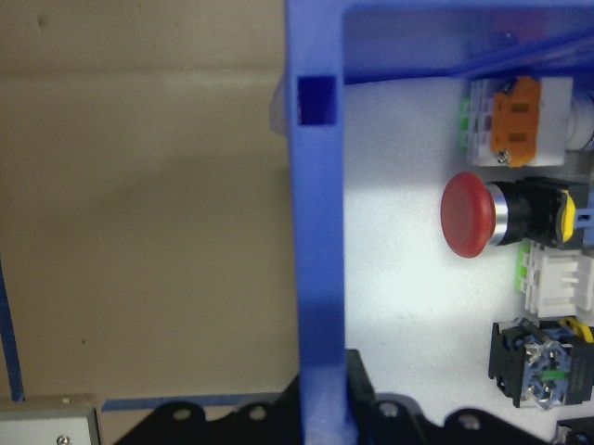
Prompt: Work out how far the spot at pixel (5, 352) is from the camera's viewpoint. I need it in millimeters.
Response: 324mm

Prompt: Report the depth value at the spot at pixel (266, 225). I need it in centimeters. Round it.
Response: 32cm

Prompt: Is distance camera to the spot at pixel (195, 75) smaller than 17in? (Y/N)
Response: Y

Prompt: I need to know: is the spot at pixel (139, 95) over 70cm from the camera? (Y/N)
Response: N

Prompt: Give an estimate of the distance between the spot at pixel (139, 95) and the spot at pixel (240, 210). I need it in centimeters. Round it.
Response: 10cm

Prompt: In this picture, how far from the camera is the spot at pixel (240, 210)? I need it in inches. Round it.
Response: 12in

